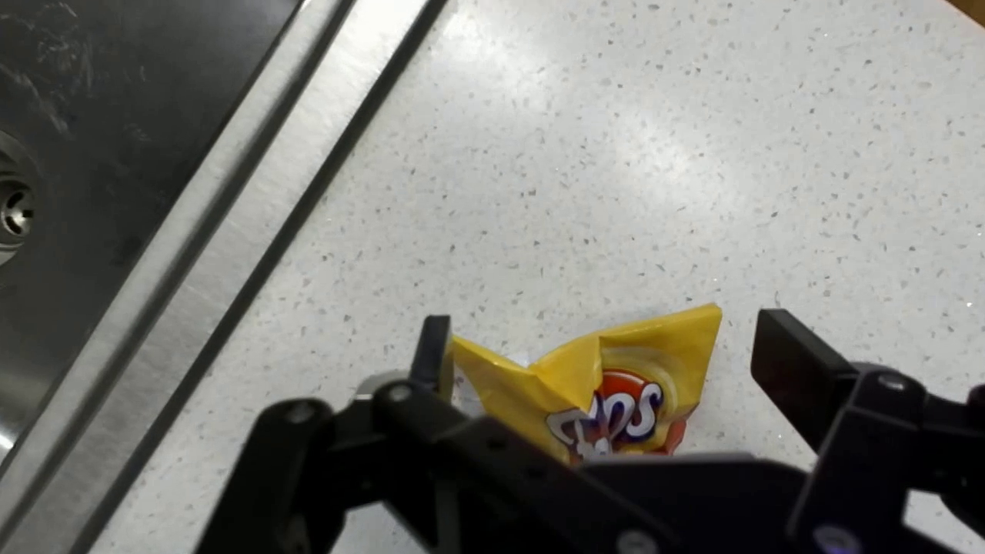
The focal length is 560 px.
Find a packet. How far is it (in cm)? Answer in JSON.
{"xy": [655, 378], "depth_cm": 20.7}
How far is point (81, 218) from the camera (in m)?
0.357
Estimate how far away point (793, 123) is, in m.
0.250
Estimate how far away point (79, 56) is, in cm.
35.1
